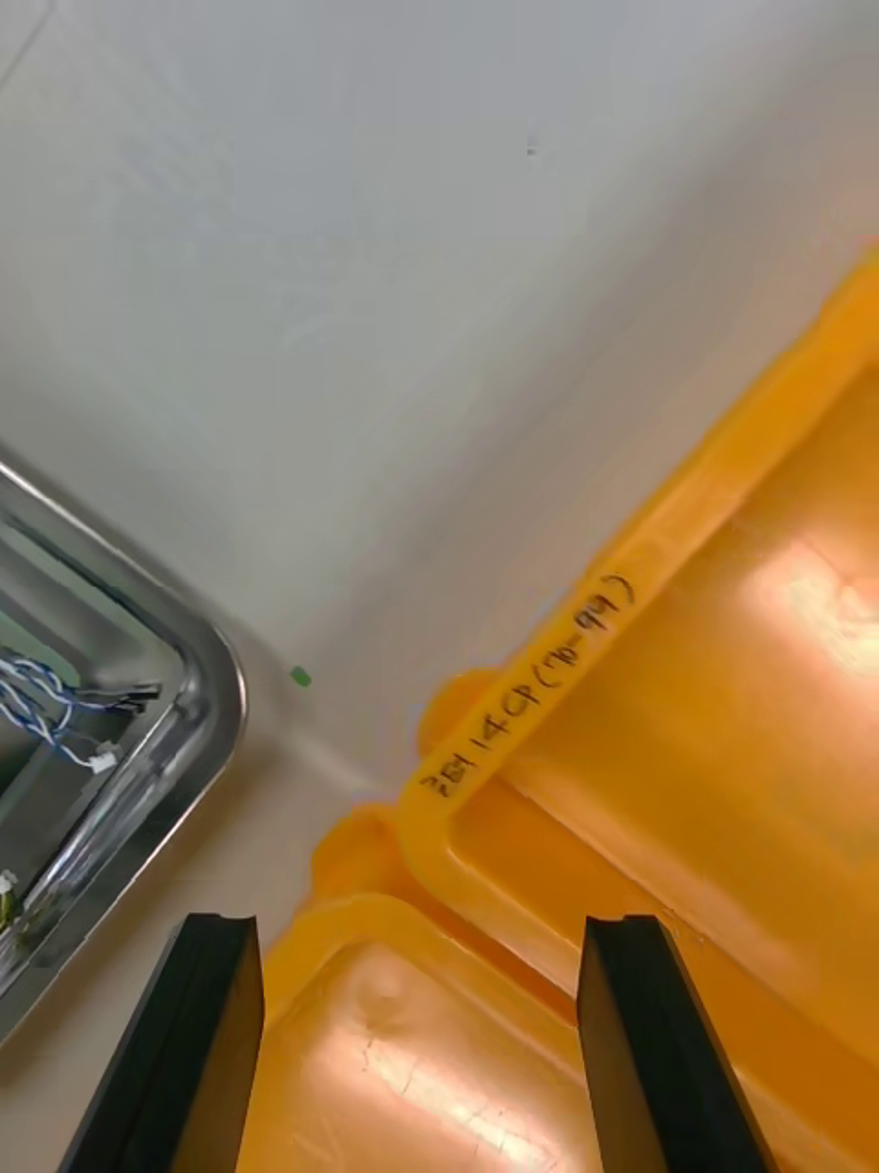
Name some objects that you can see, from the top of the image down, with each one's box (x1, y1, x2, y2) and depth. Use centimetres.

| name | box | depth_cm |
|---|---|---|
| orange plastic bin | [397, 255, 879, 1169] | 26.3 |
| metal tray | [0, 451, 245, 1041] | 26.0 |
| blue white wire | [0, 649, 139, 773] | 26.8 |
| small green scrap | [289, 665, 311, 687] | 26.6 |
| orange plastic bin | [238, 810, 601, 1173] | 29.1 |

